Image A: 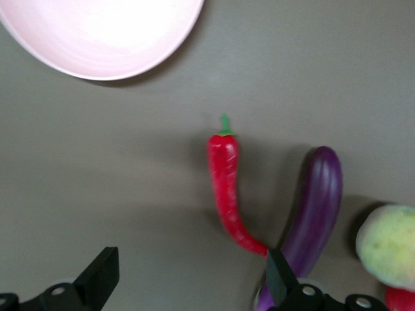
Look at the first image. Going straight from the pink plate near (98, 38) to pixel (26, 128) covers 5.0 inches.
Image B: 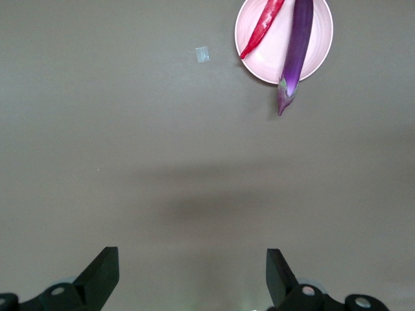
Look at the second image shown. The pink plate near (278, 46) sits 20.7 inches from the camera.
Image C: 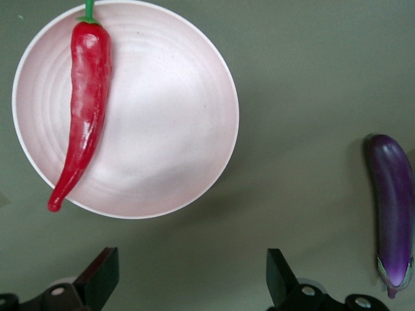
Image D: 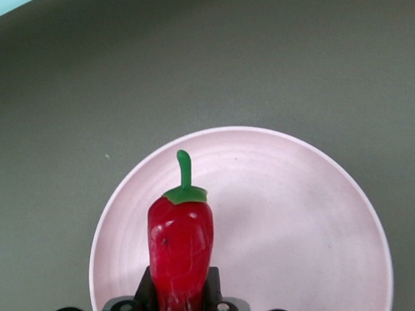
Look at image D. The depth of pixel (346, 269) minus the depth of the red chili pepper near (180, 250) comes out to 3.5 inches.
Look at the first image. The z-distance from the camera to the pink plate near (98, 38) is 9.7 inches.
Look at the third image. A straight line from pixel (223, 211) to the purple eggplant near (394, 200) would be 8.2 inches long.
